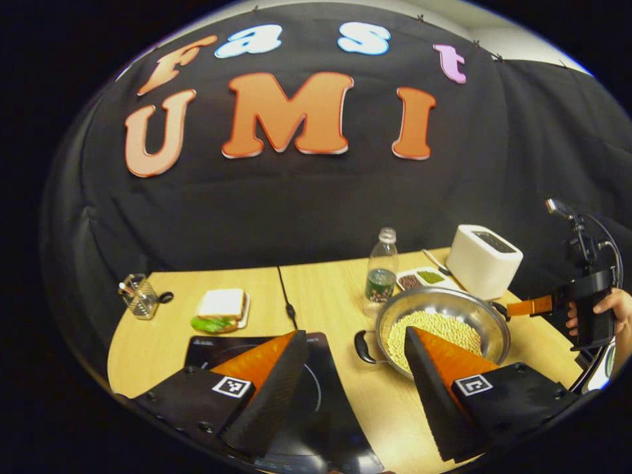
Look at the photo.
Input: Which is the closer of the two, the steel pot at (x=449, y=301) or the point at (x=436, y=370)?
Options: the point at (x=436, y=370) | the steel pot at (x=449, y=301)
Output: the point at (x=436, y=370)
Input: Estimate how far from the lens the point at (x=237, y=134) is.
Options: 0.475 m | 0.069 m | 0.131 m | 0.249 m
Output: 0.475 m
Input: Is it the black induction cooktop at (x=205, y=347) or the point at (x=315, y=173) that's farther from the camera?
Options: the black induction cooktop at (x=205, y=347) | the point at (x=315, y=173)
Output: the point at (x=315, y=173)
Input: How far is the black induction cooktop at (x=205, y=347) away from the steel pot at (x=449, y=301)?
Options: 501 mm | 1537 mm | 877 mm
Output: 501 mm
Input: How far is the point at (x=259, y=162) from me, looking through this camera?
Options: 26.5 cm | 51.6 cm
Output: 51.6 cm
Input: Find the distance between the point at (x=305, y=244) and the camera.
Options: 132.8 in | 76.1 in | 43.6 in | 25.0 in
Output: 25.0 in
